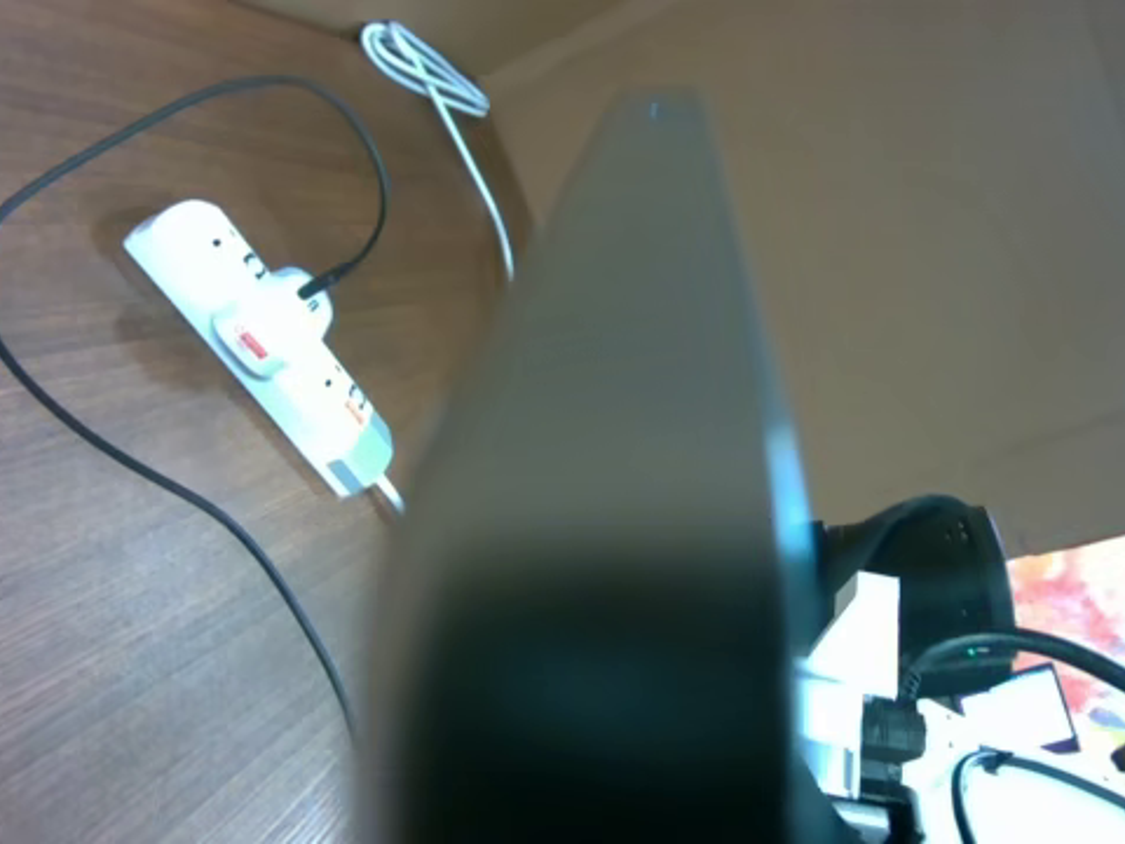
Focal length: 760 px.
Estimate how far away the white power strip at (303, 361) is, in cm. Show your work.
Actual span ~ 20.1 cm
Edges: (171, 207), (388, 460)
Apparent span = sqrt((388 - 171)**2 + (460 - 207)**2) = 333 px
Distance from the camera = focal length * actual span / apparent span = 760 * 20.1 / 333 = 45.9 cm
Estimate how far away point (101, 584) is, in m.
0.36
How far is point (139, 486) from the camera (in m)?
0.39
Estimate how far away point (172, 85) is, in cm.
48.7
